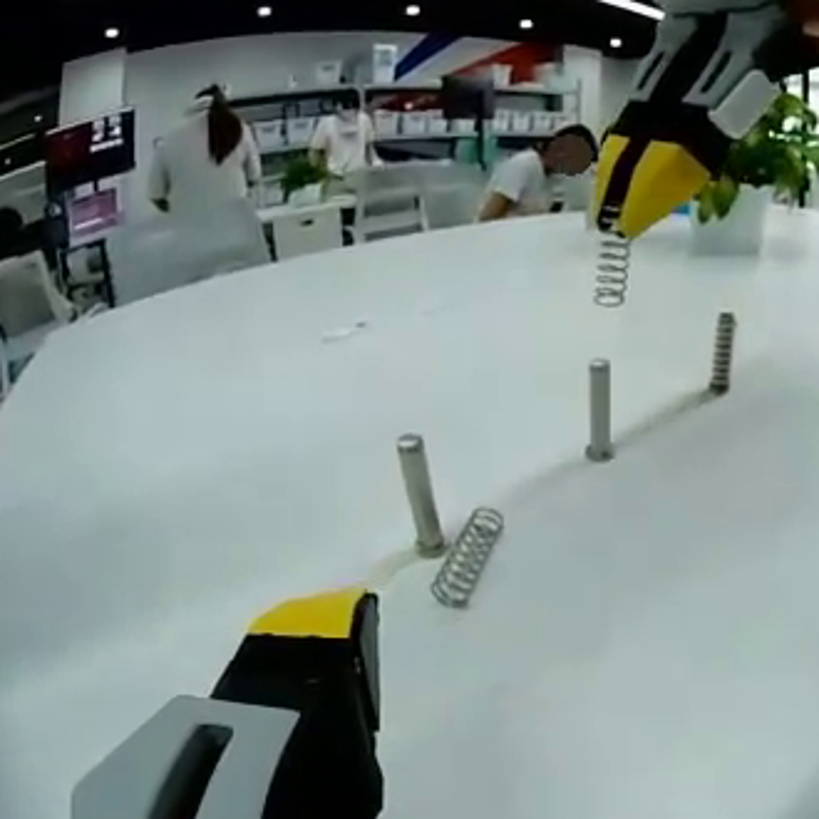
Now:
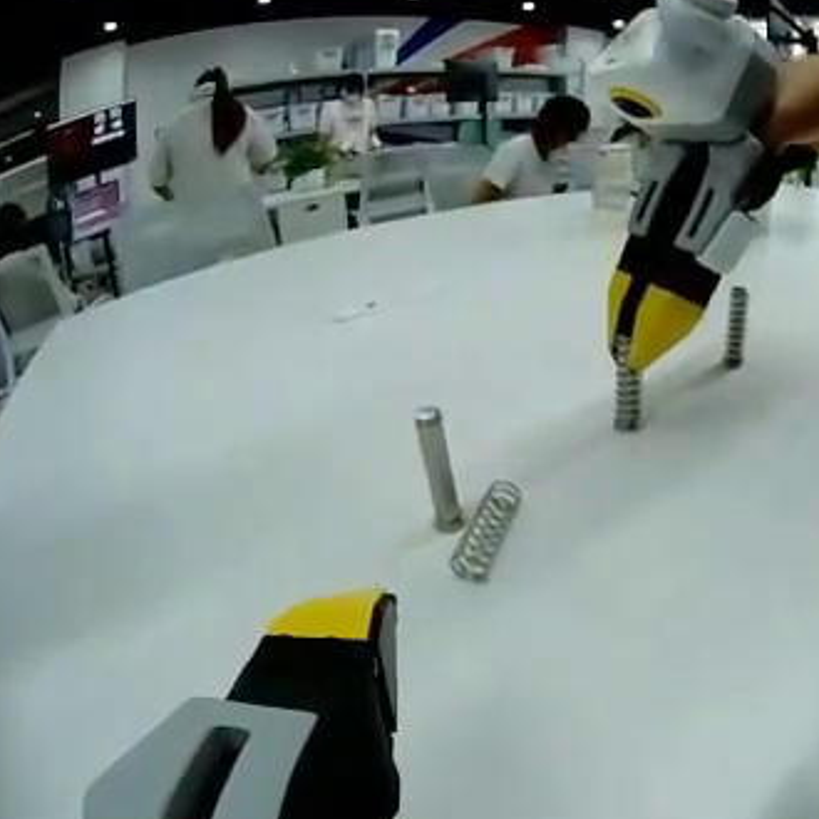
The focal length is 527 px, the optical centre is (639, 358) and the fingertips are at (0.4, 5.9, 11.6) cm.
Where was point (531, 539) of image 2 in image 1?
[514, 564]
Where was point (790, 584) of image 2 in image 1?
[781, 604]
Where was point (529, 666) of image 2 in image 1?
[509, 689]
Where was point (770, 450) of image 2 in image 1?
[756, 472]
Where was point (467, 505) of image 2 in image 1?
[449, 531]
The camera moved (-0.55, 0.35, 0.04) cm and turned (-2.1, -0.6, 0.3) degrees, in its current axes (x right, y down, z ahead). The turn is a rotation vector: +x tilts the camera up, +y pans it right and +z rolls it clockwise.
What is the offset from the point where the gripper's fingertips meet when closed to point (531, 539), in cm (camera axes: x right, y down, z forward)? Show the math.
In image 1: (514, 564)
Lens distortion: too large to triangulate
Estimated depth ≈ 21.6 cm
Right of the camera ≈ -4.7 cm
Down from the camera ≈ 7.9 cm
Offset = (right, down, depth) - fingertips = (-4.7, 7.9, 21.6) - (0.4, 5.9, 11.6) = (-5.1, 2.0, 10.0) cm
Between the fingers? no
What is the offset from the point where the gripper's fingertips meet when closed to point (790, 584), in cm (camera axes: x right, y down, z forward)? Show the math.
In image 1: (781, 604)
Lens distortion: too large to triangulate
Estimated depth ≈ 19.2 cm
Right of the camera ≈ 6.1 cm
Down from the camera ≈ 9.1 cm
Offset = (right, down, depth) - fingertips = (6.1, 9.1, 19.2) - (0.4, 5.9, 11.6) = (5.7, 3.2, 7.6) cm
Between the fingers? no
